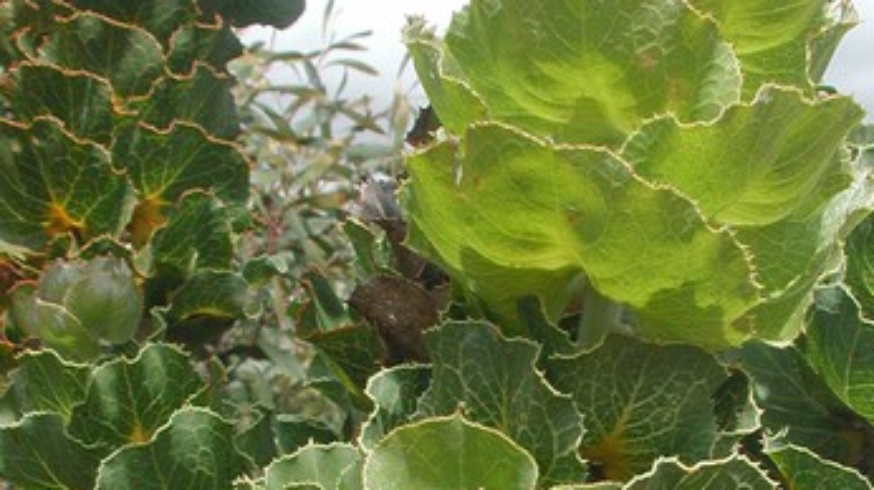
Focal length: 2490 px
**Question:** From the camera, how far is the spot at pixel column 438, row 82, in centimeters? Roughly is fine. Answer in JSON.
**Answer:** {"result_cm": 92}

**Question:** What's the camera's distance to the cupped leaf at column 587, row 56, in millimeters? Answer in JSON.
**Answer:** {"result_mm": 883}

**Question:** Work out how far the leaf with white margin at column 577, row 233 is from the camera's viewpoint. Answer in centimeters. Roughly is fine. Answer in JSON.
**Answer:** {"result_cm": 88}

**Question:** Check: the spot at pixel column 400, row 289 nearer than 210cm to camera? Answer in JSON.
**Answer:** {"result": true}

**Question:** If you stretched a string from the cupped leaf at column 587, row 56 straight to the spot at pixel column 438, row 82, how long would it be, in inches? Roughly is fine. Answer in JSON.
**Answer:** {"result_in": 3}

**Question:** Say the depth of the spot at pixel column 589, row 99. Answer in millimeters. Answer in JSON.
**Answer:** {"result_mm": 899}

